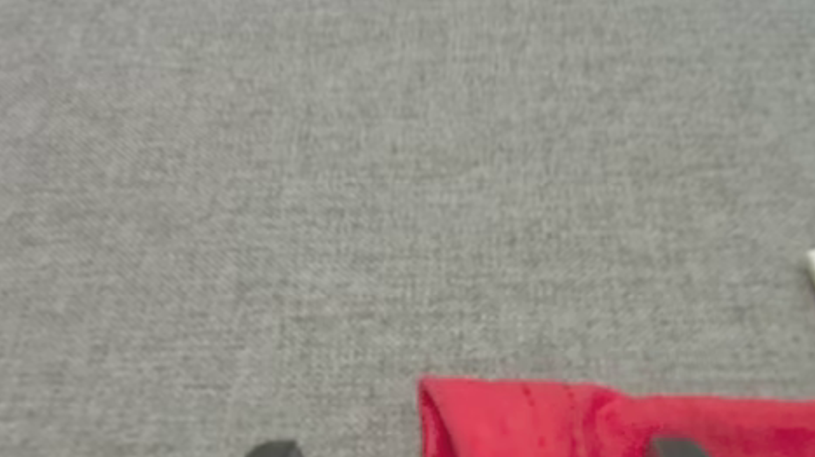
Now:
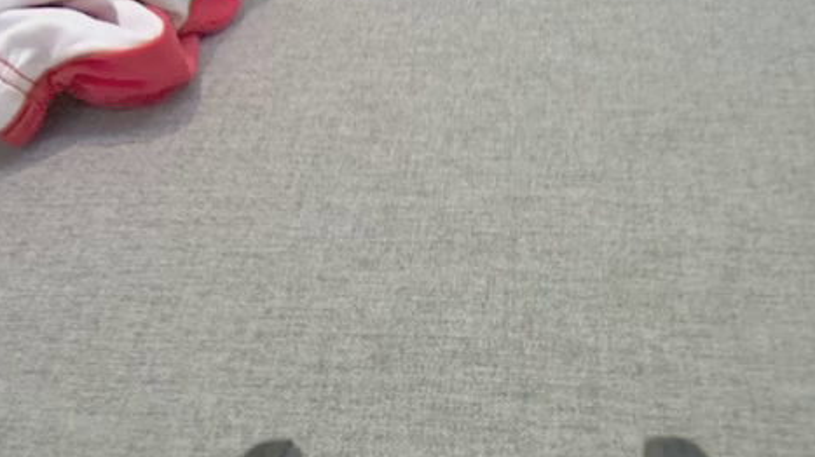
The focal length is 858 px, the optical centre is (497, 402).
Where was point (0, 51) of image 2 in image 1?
out of view
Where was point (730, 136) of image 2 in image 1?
out of view
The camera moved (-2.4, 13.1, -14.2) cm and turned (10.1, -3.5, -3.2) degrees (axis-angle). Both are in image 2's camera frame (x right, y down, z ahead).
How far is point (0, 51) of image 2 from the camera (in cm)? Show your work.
Match in image 1: out of view, so can't triangulate
Depth by eye ~ 20.5 cm
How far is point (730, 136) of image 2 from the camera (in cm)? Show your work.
Match in image 1: out of view, so can't triangulate
Depth by eye ~ 21.5 cm
